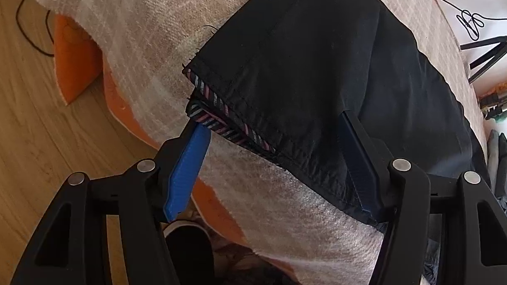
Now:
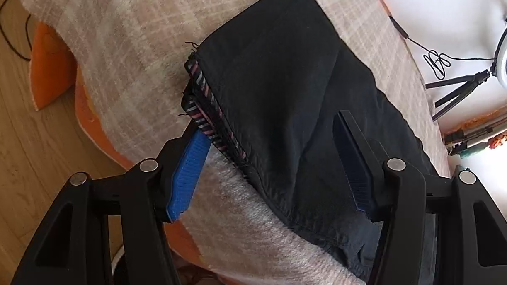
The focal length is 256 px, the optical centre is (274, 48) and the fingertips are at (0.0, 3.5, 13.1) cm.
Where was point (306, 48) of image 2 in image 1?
[349, 11]
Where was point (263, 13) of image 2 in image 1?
out of view
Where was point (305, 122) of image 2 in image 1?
[355, 92]
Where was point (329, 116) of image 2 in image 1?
[377, 83]
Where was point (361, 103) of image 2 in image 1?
[405, 66]
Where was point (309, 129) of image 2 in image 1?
[360, 99]
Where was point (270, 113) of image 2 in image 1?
[321, 86]
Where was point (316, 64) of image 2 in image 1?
[358, 28]
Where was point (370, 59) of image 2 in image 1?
[408, 20]
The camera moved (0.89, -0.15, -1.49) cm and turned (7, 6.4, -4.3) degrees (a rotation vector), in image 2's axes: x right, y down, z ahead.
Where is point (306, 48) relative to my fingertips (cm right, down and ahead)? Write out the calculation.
Match in image 1: (349, 11)
Lens distortion: too large to triangulate
Depth by eye ≈ 19.3 cm
Right of the camera = (x - centre x) · depth / focal length = (306 - 274) · 19.3 / 256 = 2.4 cm
Down from the camera = (y - centre y) · depth / focal length = (48 - 48) · 19.3 / 256 = 0.0 cm
Offset = (right, down, depth) - fingertips = (2.4, 0.0, 19.3) - (0.0, 3.5, 13.1) = (2.4, -3.5, 6.2) cm
Between the fingers? no
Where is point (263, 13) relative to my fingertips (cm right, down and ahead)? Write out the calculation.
Match in image 1: out of view, so can't triangulate
Depth by eye ≈ 17.8 cm
Right of the camera = (x - centre x) · depth / focal length = (263 - 274) · 17.8 / 256 = -0.8 cm
Down from the camera = (y - centre y) · depth / focal length = (13 - 48) · 17.8 / 256 = -2.4 cm
Offset = (right, down, depth) - fingertips = (-0.8, -2.4, 17.8) - (0.0, 3.5, 13.1) = (-0.8, -5.9, 4.7) cm
Between the fingers? no
